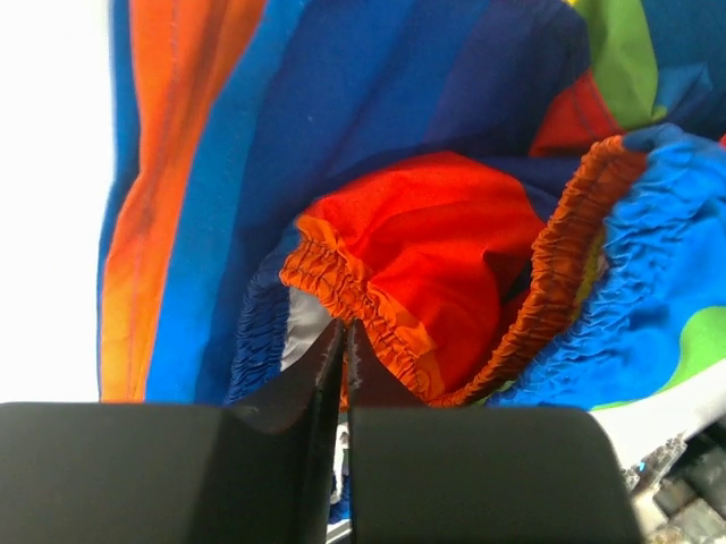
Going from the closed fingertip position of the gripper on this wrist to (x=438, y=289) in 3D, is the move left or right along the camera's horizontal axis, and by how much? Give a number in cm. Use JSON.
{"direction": "right", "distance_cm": 3.3}

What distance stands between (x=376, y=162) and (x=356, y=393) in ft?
0.34

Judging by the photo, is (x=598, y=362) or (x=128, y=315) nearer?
(x=598, y=362)

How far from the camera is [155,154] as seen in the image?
128mm

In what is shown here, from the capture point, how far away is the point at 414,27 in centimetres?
13.9

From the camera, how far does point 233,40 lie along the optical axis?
11.6cm

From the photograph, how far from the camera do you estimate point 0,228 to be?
129mm

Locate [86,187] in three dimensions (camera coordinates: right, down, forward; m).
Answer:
(-0.083, -0.027, 0.132)

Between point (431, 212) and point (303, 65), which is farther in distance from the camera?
point (431, 212)

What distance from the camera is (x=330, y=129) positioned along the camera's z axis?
0.15 meters

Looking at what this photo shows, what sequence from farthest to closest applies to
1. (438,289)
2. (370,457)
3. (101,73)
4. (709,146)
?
1. (438,289)
2. (101,73)
3. (709,146)
4. (370,457)

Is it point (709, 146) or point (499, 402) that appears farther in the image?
point (499, 402)

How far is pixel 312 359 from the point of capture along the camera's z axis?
0.11 metres

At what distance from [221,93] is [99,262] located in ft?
0.23

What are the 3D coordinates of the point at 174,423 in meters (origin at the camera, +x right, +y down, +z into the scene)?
(-0.014, 0.011, 0.033)

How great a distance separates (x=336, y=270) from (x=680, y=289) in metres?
0.10

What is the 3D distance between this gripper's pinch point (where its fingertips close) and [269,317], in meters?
0.04

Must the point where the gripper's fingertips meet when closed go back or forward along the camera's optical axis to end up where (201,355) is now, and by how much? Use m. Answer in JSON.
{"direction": "forward", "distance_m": 0.033}

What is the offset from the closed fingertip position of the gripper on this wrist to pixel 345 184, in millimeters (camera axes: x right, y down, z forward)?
(0, -51, 15)

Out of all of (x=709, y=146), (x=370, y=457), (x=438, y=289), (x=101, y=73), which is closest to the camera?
(x=370, y=457)

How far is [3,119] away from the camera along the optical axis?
0.11 metres

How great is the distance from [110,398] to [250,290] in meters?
0.07

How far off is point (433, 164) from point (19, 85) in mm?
124

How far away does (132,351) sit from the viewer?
0.17 meters

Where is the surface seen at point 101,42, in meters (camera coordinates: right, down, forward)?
(-0.067, -0.060, 0.113)

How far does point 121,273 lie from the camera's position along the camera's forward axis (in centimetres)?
15.0

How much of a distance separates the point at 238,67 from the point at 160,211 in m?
0.05
